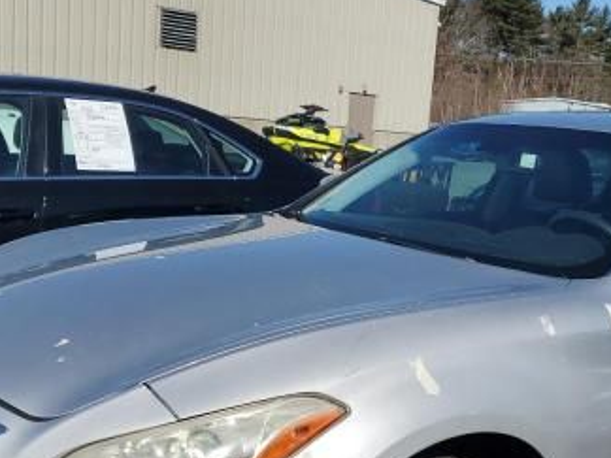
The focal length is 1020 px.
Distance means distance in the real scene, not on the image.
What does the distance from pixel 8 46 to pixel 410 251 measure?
1684 cm

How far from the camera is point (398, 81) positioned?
26.3 meters

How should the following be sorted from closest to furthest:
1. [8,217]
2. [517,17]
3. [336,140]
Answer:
[8,217]
[336,140]
[517,17]

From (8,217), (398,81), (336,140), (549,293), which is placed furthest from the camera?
(398,81)

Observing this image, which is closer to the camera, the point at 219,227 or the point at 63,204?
the point at 219,227

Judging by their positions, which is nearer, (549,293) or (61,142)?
(549,293)

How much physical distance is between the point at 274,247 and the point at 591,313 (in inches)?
39.8

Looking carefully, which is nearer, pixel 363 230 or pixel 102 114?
pixel 363 230

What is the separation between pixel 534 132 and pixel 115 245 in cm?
155

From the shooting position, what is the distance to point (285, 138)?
17976 millimetres

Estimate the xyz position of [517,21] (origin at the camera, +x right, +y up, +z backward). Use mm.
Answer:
(15139, 14788, -72796)

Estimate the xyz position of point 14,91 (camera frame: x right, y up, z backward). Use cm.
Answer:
(-149, 70, -553)

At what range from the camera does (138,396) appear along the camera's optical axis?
7.03ft

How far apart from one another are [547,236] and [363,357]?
1.11 m

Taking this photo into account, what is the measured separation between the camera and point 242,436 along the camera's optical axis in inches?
82.5

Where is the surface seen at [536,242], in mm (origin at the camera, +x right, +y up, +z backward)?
(718, -39, -3121)

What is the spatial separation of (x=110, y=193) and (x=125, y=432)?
367cm

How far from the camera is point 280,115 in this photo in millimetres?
23596

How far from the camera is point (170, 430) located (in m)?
2.08

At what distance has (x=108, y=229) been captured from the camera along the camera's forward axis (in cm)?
368

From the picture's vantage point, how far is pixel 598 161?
134 inches

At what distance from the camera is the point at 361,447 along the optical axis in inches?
84.3

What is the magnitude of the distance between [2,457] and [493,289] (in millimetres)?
1286
